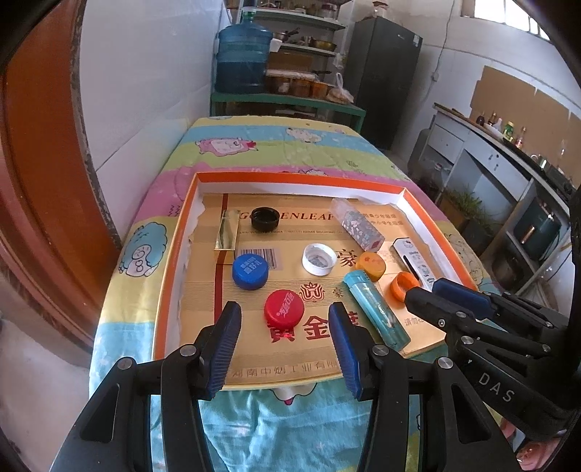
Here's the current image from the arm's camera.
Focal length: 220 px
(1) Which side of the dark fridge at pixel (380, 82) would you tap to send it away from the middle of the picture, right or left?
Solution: left
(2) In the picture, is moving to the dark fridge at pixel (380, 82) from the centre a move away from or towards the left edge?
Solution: away from
